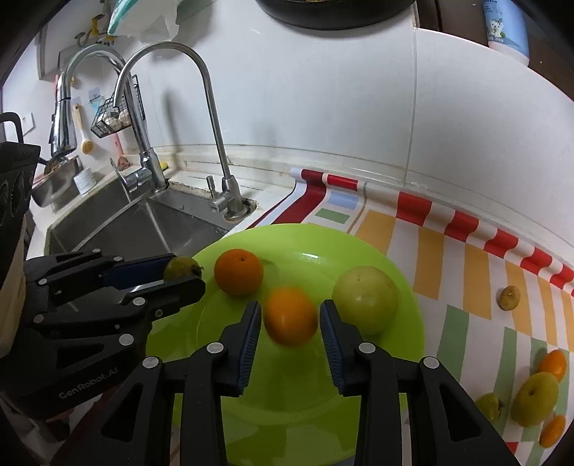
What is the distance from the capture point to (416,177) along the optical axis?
236mm

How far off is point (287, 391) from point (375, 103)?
29.5cm

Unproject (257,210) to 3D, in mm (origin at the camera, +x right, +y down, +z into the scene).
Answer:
(-47, -51, 306)

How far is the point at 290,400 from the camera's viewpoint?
0.121 metres

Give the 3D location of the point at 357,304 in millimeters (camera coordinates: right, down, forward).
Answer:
(43, 37, 133)

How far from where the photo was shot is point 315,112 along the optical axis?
10.03 inches

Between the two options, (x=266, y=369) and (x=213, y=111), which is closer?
(x=266, y=369)

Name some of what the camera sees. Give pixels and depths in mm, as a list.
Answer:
- pale green fruit [365, 299]: 131 mm
- plate [272, 423]: 106 mm
- striped mat [448, 257]: 204 mm
- blurred orange [291, 315]: 105 mm
- dark green fruit [180, 267]: 133 mm

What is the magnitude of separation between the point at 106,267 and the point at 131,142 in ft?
2.695

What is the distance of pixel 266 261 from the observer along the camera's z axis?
0.705ft

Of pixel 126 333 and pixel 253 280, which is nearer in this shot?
pixel 126 333

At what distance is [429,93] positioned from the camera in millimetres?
161

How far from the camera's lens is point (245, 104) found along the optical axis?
0.299 meters

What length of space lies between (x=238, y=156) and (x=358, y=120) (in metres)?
0.222

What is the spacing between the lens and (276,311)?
10.8cm

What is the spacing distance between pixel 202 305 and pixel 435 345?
0.201 metres

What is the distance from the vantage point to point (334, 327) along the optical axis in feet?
0.298

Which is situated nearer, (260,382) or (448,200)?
(260,382)
